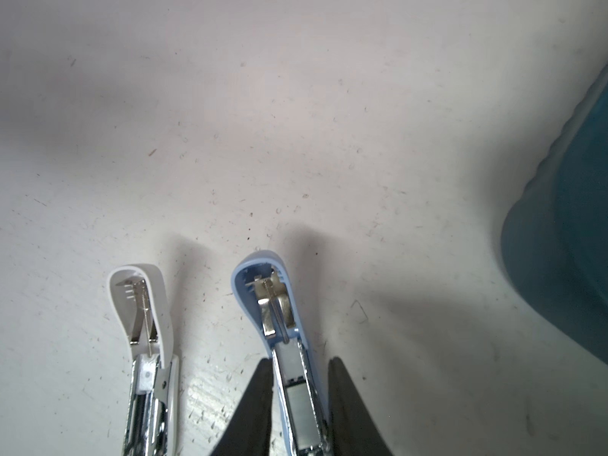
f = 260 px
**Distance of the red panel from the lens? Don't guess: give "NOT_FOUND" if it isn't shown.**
NOT_FOUND

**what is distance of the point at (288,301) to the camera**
about 13.8 centimetres

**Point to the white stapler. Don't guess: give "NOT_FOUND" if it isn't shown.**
(146,339)

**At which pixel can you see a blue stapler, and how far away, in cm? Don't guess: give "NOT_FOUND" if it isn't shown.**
(276,312), 13.9 centimetres

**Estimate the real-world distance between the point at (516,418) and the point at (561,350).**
about 4.1 centimetres

